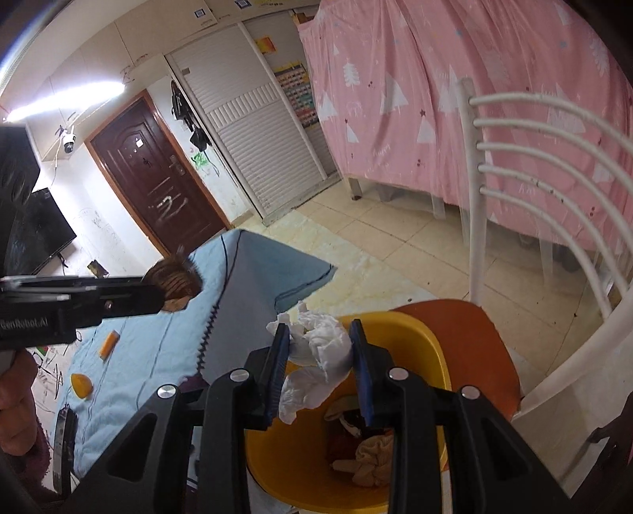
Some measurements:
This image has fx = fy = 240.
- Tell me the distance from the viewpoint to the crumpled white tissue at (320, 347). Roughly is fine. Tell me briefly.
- 0.10m.
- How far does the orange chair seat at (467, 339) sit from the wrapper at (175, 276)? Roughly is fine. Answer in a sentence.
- It comes to 0.49m.
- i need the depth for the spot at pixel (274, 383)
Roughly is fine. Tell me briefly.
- 0.08m or so.
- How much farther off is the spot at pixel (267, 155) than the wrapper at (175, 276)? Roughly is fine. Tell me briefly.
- Roughly 1.90m.
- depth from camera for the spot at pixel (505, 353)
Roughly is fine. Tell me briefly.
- 0.34m, roughly.
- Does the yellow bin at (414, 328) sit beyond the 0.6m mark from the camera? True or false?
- false
